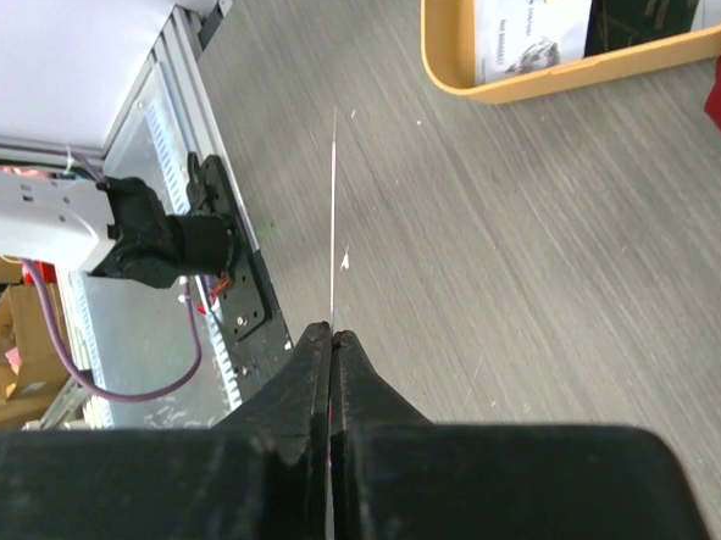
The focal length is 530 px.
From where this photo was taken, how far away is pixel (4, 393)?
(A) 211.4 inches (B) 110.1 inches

(B) 110.1 inches

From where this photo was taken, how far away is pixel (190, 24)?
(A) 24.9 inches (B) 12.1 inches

(A) 24.9 inches

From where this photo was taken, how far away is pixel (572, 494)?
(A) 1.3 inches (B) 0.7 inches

(A) 1.3 inches

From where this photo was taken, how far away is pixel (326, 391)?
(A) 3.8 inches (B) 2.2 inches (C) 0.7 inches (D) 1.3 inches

(A) 3.8 inches

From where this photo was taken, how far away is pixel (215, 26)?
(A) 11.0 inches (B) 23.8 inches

(B) 23.8 inches

